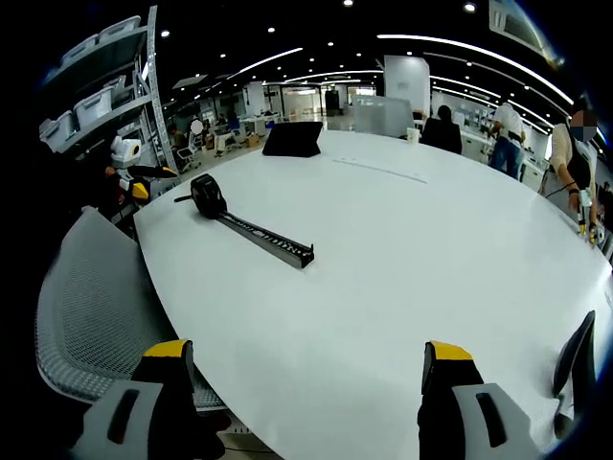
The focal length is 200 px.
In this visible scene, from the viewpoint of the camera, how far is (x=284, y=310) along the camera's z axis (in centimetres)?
19.9

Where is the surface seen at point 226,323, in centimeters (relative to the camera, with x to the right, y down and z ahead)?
(-8.7, 8.5, 19.1)

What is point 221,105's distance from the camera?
14.244ft

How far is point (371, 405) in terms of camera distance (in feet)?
0.39

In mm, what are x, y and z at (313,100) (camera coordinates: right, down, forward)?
(147, -4021, 4708)

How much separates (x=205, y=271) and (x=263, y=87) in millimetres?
6169

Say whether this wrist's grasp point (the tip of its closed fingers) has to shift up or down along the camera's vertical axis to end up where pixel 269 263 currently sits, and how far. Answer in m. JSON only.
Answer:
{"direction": "up", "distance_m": 0.036}

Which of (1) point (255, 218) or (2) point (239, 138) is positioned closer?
(1) point (255, 218)

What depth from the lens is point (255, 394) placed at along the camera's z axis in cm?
13.4

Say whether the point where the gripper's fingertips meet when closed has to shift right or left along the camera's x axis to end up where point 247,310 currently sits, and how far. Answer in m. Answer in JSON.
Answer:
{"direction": "left", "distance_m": 0.069}

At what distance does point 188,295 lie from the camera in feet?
0.73

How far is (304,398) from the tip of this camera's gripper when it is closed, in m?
0.07

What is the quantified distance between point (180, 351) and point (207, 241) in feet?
0.82

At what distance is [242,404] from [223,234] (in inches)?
10.04

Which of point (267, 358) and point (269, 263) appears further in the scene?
point (269, 263)

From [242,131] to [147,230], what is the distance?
455.4 centimetres

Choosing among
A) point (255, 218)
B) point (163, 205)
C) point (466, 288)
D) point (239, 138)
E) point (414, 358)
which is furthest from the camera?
point (239, 138)

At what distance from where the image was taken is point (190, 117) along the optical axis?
398.8 cm

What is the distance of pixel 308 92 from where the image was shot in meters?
4.61

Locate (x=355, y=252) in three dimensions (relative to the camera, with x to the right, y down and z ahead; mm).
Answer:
(60, 12, 252)

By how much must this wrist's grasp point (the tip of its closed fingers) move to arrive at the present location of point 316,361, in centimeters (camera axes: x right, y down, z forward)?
(0.3, 4.2, 3.0)

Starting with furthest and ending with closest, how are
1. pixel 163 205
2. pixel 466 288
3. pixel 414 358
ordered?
1. pixel 163 205
2. pixel 466 288
3. pixel 414 358

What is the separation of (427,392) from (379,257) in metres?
0.19

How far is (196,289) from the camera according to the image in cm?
22.8

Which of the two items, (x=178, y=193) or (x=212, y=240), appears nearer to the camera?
(x=212, y=240)

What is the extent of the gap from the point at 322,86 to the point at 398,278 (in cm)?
614.9

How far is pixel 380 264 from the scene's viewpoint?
233mm
